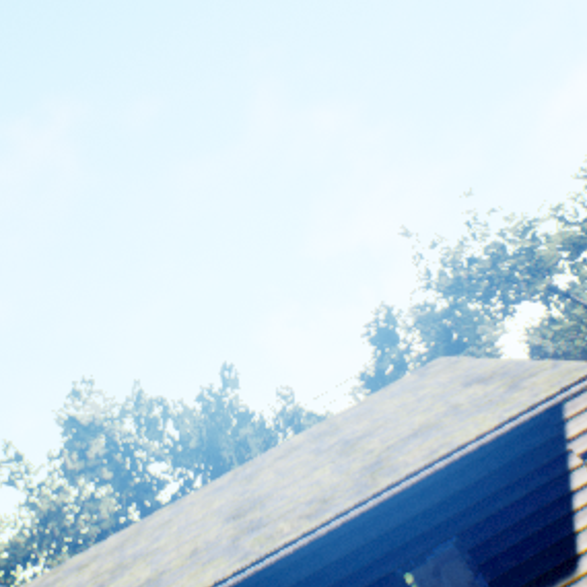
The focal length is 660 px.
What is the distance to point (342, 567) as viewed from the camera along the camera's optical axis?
9.63 metres

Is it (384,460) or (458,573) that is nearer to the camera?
(384,460)

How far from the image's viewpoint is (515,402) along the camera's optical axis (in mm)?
9412

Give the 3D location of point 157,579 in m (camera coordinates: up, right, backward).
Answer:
(-4.16, -2.03, -9.74)

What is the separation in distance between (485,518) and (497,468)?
2.36ft

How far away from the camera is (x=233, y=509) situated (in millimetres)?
11563

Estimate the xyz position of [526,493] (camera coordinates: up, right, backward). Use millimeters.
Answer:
(-2812, 3242, -9858)

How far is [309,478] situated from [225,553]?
212 cm

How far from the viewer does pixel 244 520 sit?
10562 millimetres

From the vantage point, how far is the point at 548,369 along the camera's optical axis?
10198 mm

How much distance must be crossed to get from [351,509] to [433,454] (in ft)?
4.33

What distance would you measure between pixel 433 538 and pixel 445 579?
1012cm

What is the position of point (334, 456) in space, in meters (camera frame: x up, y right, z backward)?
(-2.79, 0.65, -11.66)

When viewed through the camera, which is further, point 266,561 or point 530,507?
point 530,507

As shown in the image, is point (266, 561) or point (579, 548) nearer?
point (266, 561)

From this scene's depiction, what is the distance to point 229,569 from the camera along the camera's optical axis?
858 cm

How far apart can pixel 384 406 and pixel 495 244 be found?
35.4 metres

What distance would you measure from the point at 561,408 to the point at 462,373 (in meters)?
2.80

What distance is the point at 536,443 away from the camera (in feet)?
33.1

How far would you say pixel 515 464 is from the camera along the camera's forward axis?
32.8 feet

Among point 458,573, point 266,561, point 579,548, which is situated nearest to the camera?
point 266,561

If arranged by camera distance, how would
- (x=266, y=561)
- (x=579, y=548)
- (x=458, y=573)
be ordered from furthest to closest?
(x=458, y=573)
(x=579, y=548)
(x=266, y=561)

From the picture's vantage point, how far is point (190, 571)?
9.33 m
